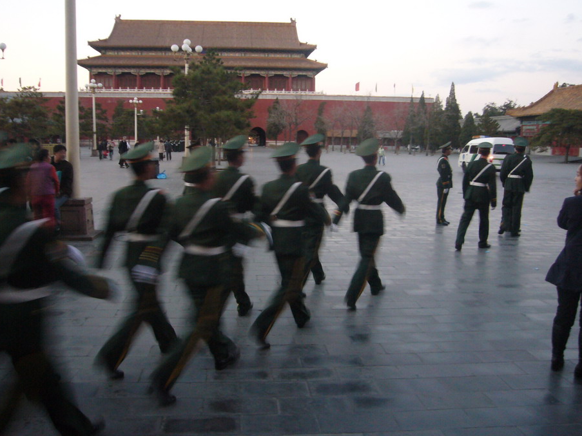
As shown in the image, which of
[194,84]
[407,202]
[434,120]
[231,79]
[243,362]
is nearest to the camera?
[243,362]

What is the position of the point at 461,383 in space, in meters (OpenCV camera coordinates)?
(1.03, 1.00, 3.20)

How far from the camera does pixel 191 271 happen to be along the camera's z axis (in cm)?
287

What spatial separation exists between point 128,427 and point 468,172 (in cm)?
578

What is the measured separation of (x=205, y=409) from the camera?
2824mm

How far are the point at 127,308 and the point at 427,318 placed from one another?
99.4 inches

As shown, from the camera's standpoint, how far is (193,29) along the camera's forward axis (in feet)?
164

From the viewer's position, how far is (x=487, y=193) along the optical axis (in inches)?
275

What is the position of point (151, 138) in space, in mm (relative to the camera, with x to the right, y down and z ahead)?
(-7653, -4336, 28698)

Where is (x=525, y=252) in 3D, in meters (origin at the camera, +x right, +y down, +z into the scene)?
(3.12, 0.46, 7.09)

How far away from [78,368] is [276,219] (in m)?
1.63

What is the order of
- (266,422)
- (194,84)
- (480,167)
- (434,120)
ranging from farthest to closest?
1. (434,120)
2. (194,84)
3. (480,167)
4. (266,422)

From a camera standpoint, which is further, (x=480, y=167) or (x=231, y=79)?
(x=231, y=79)

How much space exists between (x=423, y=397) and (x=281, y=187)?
1.68 metres

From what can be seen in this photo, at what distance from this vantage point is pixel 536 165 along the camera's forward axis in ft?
98.2

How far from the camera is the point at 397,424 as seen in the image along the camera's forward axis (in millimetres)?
2722

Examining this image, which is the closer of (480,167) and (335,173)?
(480,167)

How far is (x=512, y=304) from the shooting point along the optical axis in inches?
189

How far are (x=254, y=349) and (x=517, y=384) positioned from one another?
66.1 inches

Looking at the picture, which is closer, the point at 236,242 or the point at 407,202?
the point at 236,242

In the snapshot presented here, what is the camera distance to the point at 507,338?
13.0ft

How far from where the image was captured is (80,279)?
2.36 m

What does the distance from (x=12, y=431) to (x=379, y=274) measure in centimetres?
403
